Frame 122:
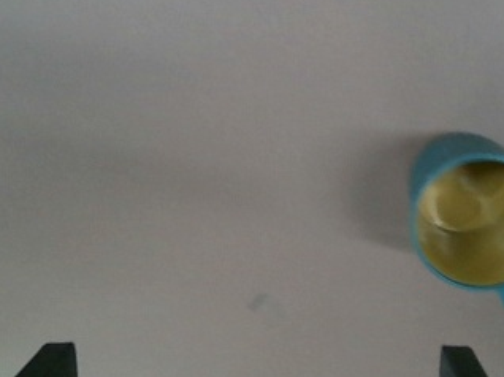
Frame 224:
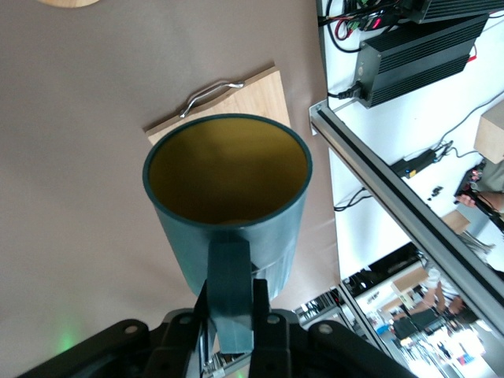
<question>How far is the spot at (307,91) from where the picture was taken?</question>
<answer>Roughly 0.572 m from the viewpoint.</answer>
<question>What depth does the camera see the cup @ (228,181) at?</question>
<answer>Its depth is about 0.211 m.</answer>
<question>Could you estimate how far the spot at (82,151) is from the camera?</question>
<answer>0.471 m or so.</answer>
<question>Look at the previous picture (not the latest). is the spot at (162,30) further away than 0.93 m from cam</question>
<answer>nope</answer>
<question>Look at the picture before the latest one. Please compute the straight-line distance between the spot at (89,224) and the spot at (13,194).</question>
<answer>~0.069 m</answer>
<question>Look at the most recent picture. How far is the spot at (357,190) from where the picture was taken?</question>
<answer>0.949 m from the camera.</answer>
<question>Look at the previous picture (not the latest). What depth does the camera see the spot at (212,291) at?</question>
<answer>I'd say 0.503 m.</answer>
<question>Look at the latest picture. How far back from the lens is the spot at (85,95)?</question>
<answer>The camera is 0.414 m from the spot at (85,95).</answer>
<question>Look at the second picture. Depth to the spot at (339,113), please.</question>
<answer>0.663 m.</answer>
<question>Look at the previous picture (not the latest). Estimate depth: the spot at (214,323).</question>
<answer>The depth is 0.509 m.</answer>
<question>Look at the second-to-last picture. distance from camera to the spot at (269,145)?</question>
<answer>Depth: 0.464 m.</answer>
